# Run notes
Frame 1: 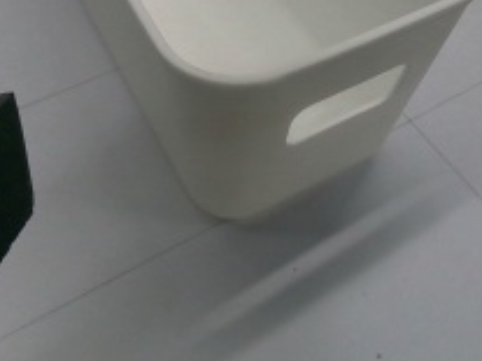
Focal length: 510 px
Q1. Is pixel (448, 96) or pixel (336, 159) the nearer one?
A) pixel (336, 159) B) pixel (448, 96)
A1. A) pixel (336, 159)

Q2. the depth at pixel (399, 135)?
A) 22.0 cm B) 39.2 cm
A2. A) 22.0 cm

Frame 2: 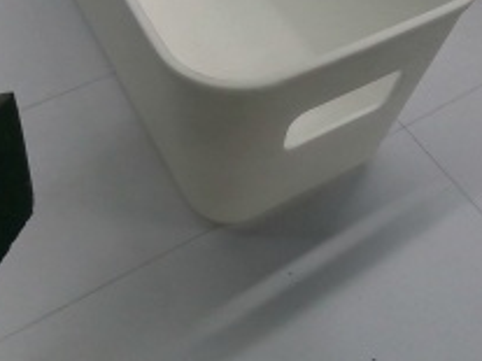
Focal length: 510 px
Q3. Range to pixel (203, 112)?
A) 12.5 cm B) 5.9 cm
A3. A) 12.5 cm

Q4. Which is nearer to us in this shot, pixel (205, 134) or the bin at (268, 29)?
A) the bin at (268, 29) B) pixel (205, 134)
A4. B) pixel (205, 134)

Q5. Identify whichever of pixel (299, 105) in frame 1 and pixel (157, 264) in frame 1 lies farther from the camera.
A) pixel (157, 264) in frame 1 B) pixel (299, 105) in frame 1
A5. A) pixel (157, 264) in frame 1

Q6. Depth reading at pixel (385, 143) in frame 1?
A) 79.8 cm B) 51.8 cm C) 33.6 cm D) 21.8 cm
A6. D) 21.8 cm

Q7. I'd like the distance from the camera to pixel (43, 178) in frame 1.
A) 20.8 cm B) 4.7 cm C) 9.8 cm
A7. A) 20.8 cm

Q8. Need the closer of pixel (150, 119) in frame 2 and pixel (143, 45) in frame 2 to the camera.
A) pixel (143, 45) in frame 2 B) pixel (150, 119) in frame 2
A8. A) pixel (143, 45) in frame 2

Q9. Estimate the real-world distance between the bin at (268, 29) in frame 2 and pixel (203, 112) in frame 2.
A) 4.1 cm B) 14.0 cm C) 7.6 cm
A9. B) 14.0 cm

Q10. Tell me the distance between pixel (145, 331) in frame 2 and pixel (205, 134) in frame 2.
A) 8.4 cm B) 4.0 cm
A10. A) 8.4 cm

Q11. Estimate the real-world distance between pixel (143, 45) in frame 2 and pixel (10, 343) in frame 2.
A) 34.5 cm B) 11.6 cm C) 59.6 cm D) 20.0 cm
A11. B) 11.6 cm

